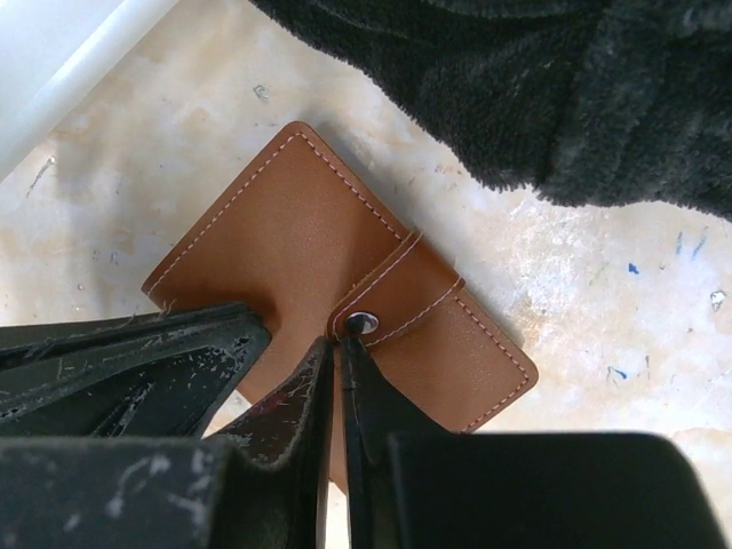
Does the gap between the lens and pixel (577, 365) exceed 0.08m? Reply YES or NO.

YES

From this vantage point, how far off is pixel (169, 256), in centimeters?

15.1cm

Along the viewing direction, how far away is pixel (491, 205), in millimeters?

149mm

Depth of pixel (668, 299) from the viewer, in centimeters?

14.9cm

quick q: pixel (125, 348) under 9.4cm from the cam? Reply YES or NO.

NO

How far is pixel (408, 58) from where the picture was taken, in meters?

0.115m

